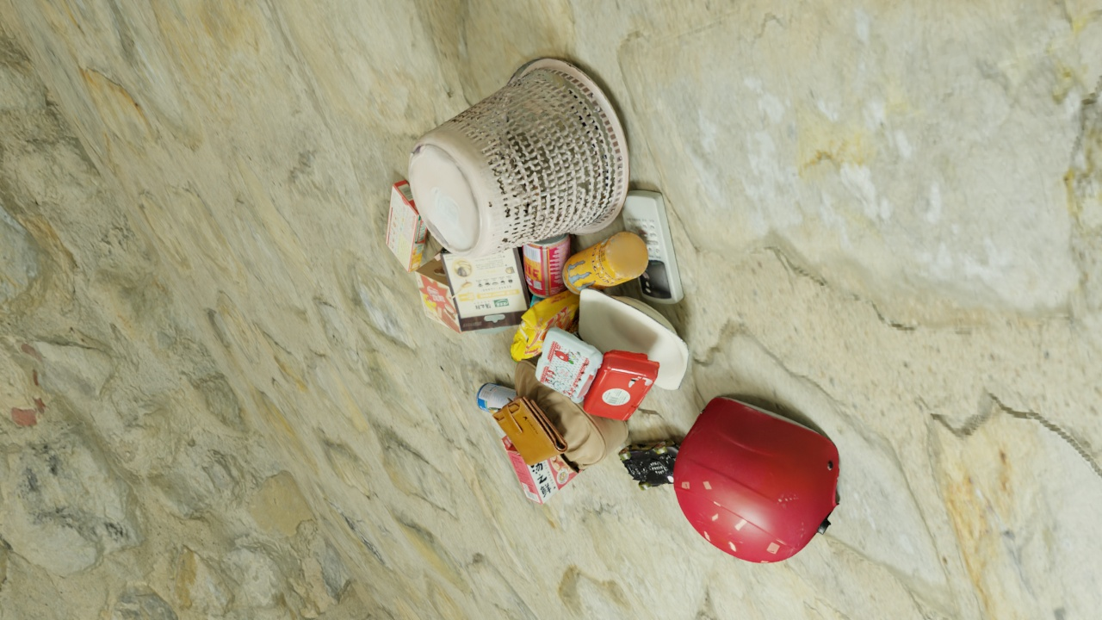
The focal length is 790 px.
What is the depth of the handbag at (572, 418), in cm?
124.3
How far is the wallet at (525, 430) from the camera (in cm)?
122.2
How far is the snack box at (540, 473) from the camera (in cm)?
133.2
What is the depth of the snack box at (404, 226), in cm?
134.3
